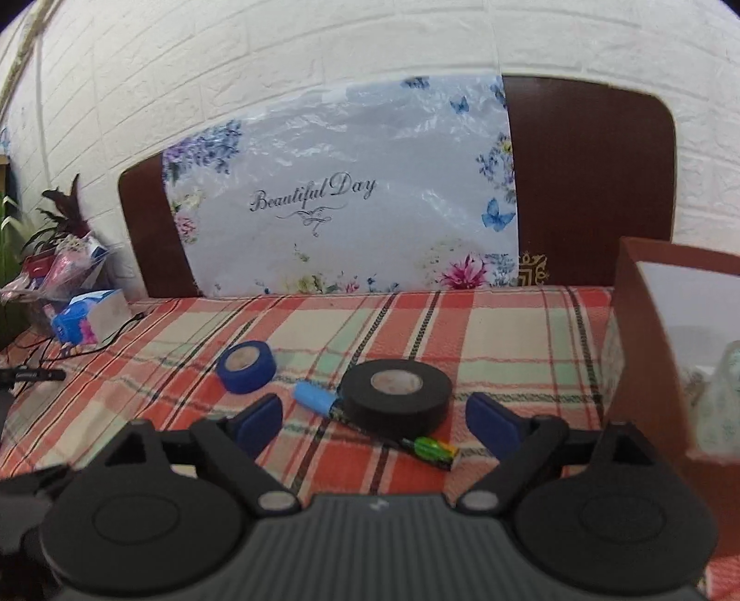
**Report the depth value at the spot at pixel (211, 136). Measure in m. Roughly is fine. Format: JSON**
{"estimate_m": 0.37}

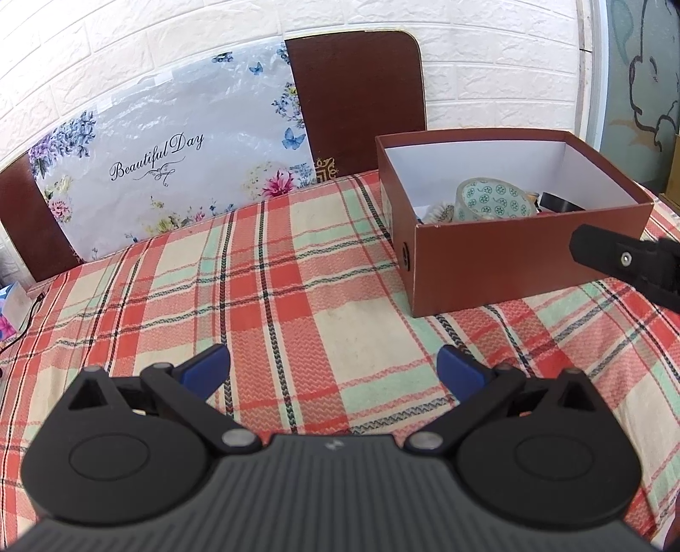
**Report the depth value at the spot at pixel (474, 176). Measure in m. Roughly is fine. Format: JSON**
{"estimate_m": 0.36}

